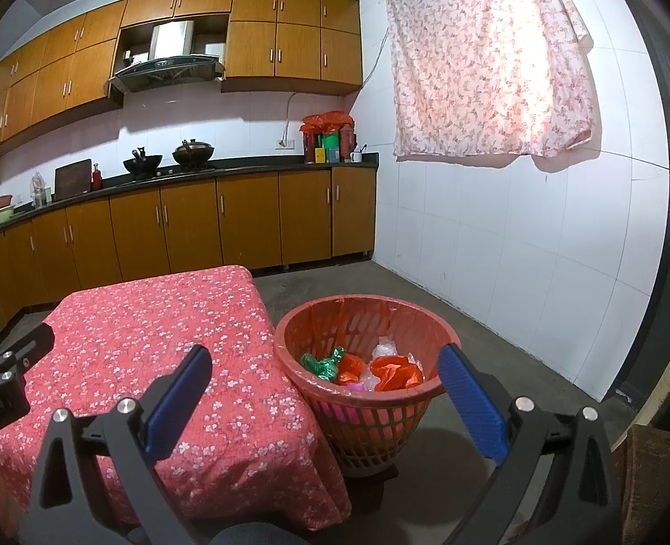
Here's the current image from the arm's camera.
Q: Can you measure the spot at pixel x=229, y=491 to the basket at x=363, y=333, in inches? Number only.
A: 15.5
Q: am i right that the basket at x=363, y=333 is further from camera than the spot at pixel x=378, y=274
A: No
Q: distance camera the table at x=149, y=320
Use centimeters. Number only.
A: 41.4
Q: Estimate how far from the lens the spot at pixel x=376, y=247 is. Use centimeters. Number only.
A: 217.8
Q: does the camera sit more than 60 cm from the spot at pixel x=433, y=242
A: Yes
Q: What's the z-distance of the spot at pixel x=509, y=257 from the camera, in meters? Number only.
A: 1.094
